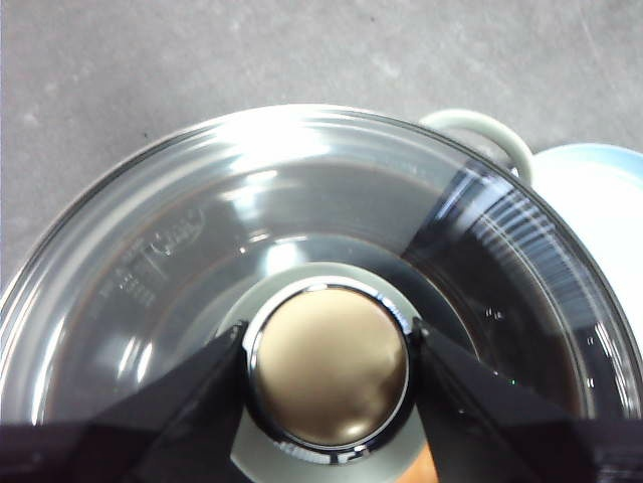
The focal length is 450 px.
Which of the point at <241, 48> and the point at <456, 210> is the camera farther from?
point at <241, 48>
how far away is the point at <100, 316> from the camera in this shot
Give it in centimeters. No need to be exact. Just the number.
19
How far back from the lens is the point at <406, 103> (centimeters)? No need to be exact. Just the number.
39
